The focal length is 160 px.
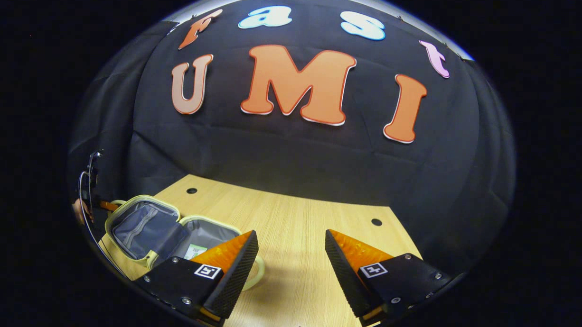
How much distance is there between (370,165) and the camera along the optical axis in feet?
1.777

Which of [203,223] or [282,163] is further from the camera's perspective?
[282,163]

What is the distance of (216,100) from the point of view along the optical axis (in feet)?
1.648

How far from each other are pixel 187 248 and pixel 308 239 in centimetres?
37.6

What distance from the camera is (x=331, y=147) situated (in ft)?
1.751

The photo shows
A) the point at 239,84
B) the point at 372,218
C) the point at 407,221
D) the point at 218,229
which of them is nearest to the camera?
the point at 218,229

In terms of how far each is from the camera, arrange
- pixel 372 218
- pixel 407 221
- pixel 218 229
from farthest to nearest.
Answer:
pixel 407 221, pixel 372 218, pixel 218 229

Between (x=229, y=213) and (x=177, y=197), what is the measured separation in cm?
26.4

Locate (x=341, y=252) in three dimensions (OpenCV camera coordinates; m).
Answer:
(0.041, 0.081, 0.099)

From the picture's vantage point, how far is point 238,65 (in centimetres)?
43.3

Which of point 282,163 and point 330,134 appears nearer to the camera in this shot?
point 330,134

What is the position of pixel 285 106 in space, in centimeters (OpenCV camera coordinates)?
(-1.8, -21.9, 48.6)

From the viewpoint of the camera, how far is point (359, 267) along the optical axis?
7.3cm

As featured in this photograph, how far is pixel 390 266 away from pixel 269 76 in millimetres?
580

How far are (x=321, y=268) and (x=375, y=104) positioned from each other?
610 mm

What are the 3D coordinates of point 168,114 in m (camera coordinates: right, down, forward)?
(-0.617, -0.290, 0.548)

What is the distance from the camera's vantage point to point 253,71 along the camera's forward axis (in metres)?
0.440

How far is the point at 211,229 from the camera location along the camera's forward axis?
36.6 centimetres

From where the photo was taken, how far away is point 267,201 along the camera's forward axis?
2.003 feet

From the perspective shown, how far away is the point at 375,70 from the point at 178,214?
82.4cm

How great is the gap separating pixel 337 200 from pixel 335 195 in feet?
0.123

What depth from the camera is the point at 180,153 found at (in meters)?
0.640
